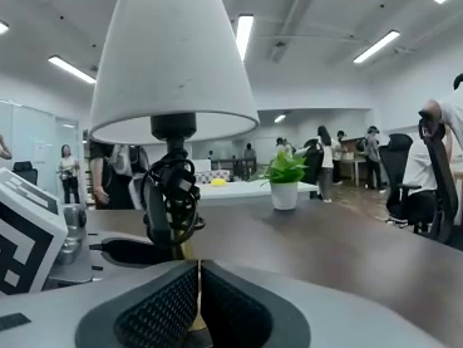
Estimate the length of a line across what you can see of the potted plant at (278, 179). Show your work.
True span ≈ 12.6 cm
Edge pixels: (264, 176), (298, 185)
Apparent span = sqrt((298 - 264)^2 + (185 - 176)^2) = 35 px
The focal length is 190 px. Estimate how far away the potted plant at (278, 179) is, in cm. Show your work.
Distance from the camera = focal length * true span / apparent span = 190 * 12.6 / 35 = 68.4 cm
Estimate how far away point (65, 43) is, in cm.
272.3
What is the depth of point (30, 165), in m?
2.38
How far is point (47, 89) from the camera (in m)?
3.14
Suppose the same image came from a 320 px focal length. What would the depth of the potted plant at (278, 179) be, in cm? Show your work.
Distance from the camera = focal length * true span / apparent span = 320 * 12.6 / 35 = 115.2 cm
